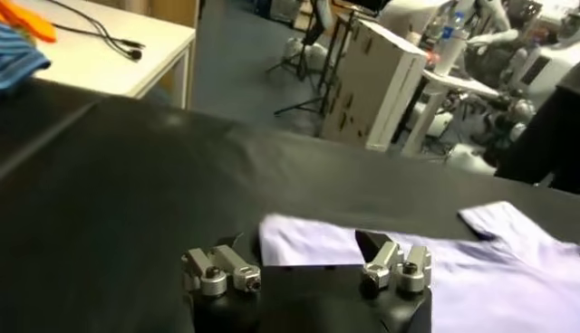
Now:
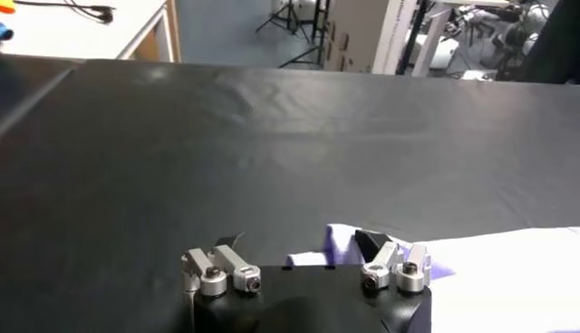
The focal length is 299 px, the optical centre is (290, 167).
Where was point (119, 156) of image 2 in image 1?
[126, 200]
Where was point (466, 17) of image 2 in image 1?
[461, 96]
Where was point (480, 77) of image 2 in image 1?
[470, 152]
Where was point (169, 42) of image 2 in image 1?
[185, 79]
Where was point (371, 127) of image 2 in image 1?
[362, 204]
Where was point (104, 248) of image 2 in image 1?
[98, 297]
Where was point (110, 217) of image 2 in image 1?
[108, 265]
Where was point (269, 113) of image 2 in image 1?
[271, 177]
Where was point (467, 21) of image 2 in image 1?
[462, 99]
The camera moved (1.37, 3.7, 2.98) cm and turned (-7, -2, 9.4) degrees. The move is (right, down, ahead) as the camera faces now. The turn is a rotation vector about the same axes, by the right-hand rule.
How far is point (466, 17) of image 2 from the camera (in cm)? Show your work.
Match in image 1: (461, 96)
Lens distortion: small
Corrected for the turn = (461, 96) rotated by (7, 2, -9.4) degrees = (465, 24)
Shift in y = 24 - 17 = 7 px, too small to triangulate
Estimated depth ≈ 191.7 cm
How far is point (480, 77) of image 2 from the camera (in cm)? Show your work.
Match in image 1: (470, 152)
Lens distortion: small
Corrected for the turn = (470, 152) rotated by (7, 2, -9.4) degrees = (480, 83)
Shift in y = 83 - 77 = 6 px, too small to triangulate
Estimated depth ≈ 195.5 cm
